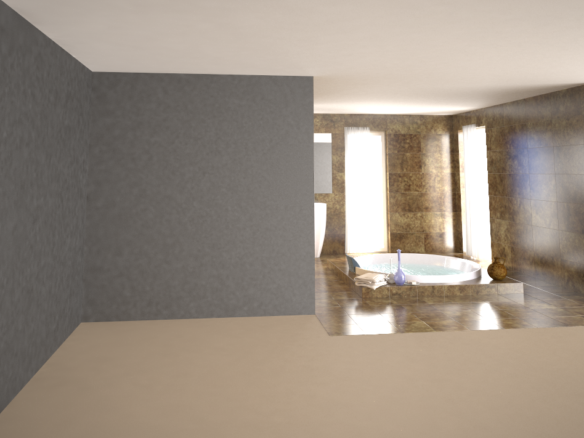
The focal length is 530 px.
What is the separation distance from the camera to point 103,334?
16.9ft

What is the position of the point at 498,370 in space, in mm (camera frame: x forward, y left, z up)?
(4335, -1534, -1095)

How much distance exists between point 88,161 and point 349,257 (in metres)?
3.66

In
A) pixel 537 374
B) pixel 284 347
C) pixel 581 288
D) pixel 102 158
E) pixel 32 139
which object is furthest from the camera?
pixel 581 288

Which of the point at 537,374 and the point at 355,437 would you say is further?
the point at 537,374

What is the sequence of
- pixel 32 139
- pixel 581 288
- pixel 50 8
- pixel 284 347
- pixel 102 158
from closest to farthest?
pixel 50 8 < pixel 32 139 < pixel 284 347 < pixel 102 158 < pixel 581 288

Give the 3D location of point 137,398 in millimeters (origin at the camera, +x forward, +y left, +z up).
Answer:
(3812, 1019, -1145)

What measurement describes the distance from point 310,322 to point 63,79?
3.25 meters

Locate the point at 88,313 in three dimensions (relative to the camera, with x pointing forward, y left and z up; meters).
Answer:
(5.53, 2.01, -0.90)

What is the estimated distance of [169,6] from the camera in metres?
3.11

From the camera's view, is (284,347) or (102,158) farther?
(102,158)

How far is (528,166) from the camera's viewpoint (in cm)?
759

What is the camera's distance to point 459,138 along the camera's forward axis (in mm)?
9702

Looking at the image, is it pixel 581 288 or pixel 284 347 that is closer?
pixel 284 347

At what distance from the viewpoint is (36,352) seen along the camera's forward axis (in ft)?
13.8

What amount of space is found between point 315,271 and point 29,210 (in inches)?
197

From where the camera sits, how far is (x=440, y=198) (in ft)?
32.6

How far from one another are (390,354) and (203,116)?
2.87 meters

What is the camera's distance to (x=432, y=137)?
9.83 metres

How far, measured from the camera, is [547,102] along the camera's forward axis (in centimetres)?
701

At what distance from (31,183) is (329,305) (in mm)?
3521

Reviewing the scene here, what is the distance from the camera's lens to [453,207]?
32.8 feet

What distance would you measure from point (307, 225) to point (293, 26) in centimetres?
259
